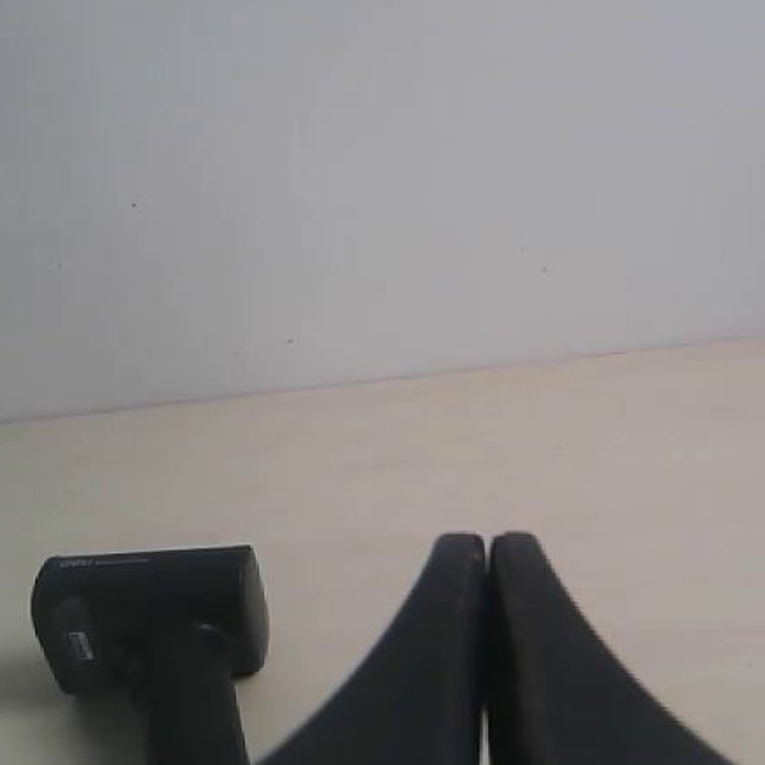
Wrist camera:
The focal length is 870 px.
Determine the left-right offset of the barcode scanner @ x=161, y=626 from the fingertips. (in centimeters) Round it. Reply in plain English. Centering the tool tip on the barcode scanner @ x=161, y=626 calls for a sideways translation of 14 cm left.
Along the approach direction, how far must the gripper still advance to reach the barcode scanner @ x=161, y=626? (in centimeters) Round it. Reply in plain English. Along where the gripper points, the separation between its tips and the barcode scanner @ x=161, y=626 is 22 cm.
